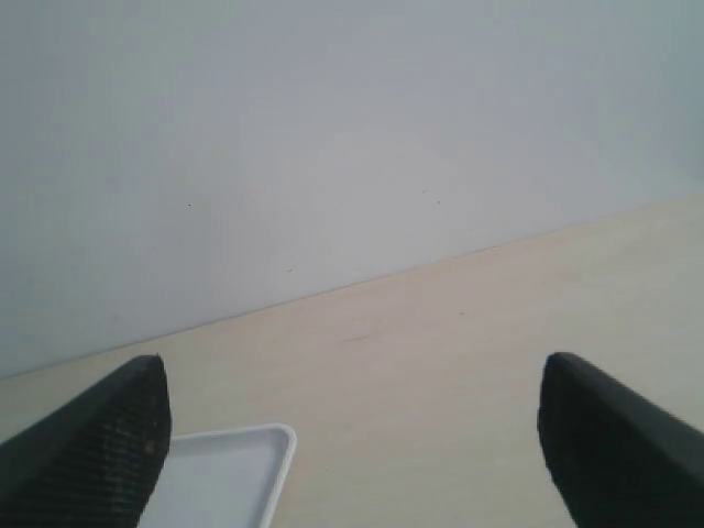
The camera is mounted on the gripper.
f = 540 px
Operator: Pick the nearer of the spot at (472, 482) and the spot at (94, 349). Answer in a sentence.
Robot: Between the spot at (472, 482) and the spot at (94, 349), the one that comes first in depth is the spot at (472, 482).
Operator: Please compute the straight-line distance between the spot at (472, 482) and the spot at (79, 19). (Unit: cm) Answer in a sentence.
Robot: The spot at (472, 482) and the spot at (79, 19) sit about 59.8 cm from each other.
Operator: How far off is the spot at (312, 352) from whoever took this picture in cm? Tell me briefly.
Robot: The camera depth at the spot at (312, 352) is 59.6 cm.
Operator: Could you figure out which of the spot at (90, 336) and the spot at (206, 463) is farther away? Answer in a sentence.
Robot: Out of the spot at (90, 336) and the spot at (206, 463), the one further from the camera is the spot at (90, 336).
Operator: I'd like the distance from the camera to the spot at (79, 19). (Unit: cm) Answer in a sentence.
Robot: The picture puts the spot at (79, 19) at a depth of 59.5 cm.
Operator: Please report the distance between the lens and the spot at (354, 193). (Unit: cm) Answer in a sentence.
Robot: The camera sees the spot at (354, 193) at a depth of 68.0 cm.
